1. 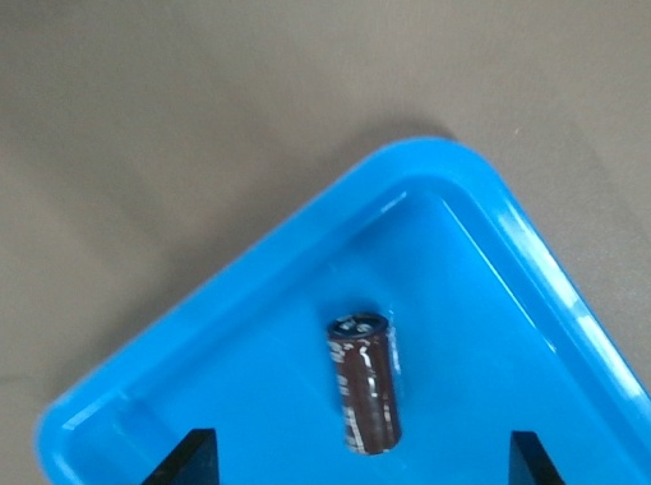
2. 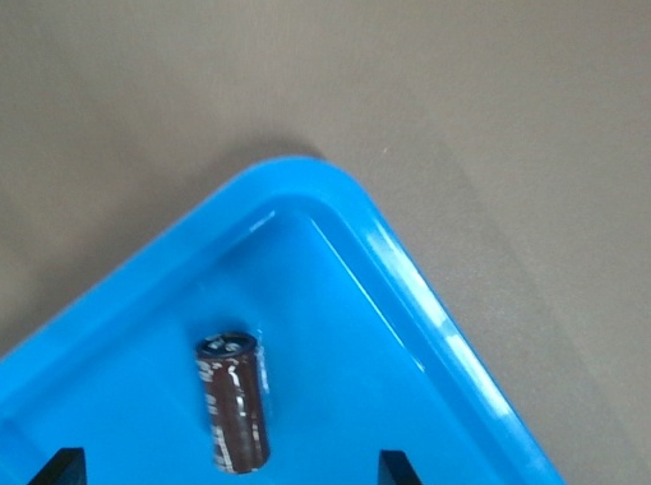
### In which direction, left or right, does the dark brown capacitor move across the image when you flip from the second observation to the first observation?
right

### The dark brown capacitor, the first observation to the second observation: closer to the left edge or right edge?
left edge

